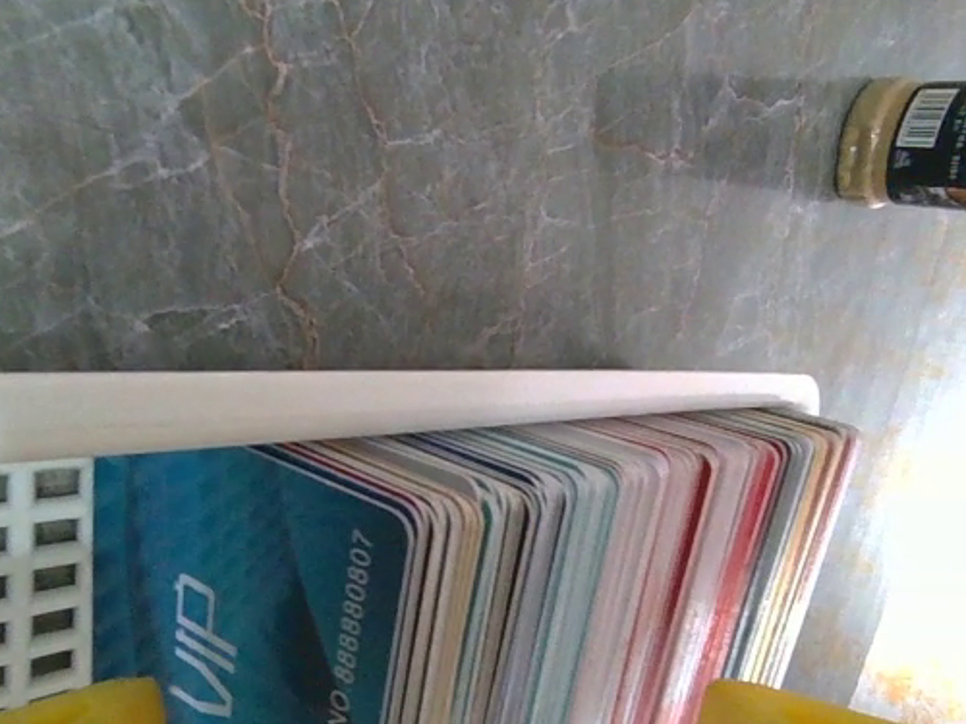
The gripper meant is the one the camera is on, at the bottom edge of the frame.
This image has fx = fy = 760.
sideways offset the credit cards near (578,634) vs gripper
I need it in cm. Right by 2.1 cm.
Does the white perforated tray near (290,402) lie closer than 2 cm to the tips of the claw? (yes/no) No.
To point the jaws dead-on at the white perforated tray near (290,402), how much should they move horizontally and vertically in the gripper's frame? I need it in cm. Left by 1.5 cm and up by 4.0 cm.
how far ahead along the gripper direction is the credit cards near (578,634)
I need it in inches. 0.7 in.
